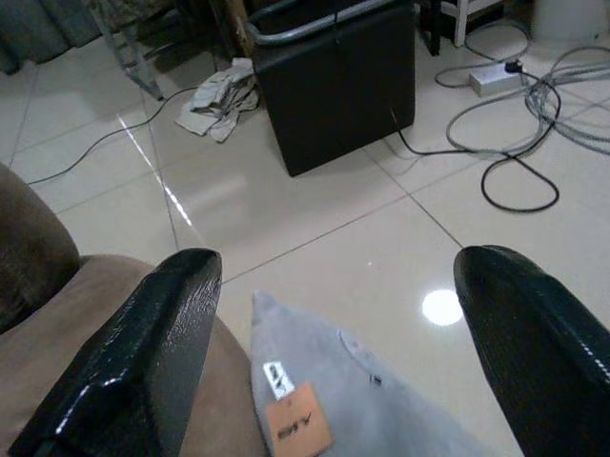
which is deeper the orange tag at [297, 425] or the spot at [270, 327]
The spot at [270, 327].

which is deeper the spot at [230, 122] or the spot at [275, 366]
The spot at [230, 122].

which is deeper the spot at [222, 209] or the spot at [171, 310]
The spot at [222, 209].

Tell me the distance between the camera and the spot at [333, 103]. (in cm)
90.9 cm.

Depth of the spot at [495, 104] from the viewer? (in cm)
103.1 cm.

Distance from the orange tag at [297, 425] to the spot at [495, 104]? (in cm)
102.4 cm.

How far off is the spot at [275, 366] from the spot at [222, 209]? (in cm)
71.5 cm.

